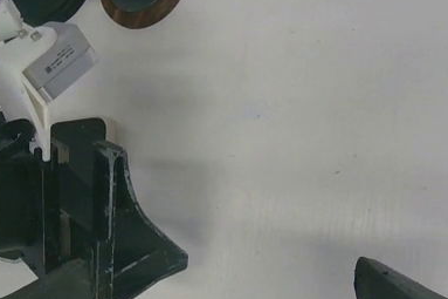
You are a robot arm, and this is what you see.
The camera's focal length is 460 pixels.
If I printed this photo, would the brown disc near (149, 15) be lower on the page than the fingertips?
no
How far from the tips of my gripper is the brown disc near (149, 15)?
32.4 cm
